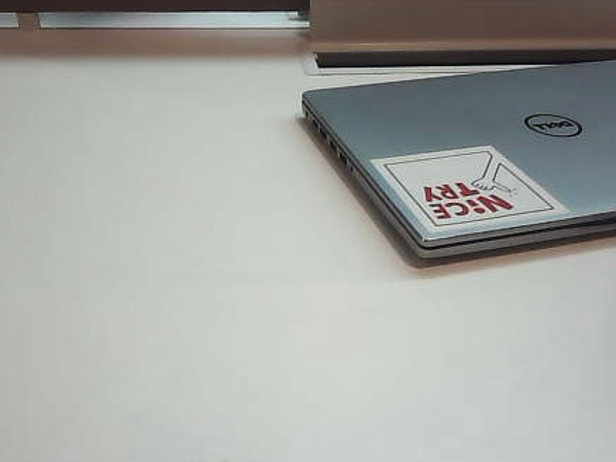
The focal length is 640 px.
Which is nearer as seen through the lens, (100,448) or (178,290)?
(100,448)

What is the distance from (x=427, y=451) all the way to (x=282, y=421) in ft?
0.199

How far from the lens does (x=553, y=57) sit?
0.726 meters

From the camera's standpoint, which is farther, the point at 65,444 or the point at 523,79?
the point at 523,79

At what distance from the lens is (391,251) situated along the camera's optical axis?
383 millimetres

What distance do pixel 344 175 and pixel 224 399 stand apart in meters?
0.224

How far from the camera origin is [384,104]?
1.721 ft

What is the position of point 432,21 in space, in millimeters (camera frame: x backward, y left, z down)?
(-744, -141, -239)

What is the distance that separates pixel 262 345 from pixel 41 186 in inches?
8.73

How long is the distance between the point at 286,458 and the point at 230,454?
23 millimetres

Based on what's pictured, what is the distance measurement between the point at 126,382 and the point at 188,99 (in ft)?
1.139

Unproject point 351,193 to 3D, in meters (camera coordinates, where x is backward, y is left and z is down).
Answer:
(-0.440, -0.030, -0.026)

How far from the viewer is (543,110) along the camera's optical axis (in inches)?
20.62

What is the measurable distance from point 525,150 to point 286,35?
1.264 feet

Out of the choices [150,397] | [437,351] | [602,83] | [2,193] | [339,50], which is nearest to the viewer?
[150,397]

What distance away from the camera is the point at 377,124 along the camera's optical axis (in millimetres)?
491

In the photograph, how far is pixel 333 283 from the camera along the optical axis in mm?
354

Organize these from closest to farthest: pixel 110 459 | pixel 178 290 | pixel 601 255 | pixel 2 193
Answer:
pixel 110 459 → pixel 178 290 → pixel 601 255 → pixel 2 193

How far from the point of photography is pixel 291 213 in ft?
1.363

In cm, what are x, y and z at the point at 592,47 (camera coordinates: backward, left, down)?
(-75.4, -32.3, -20.9)

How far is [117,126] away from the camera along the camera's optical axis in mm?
524

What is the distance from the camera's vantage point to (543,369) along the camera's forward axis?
305mm
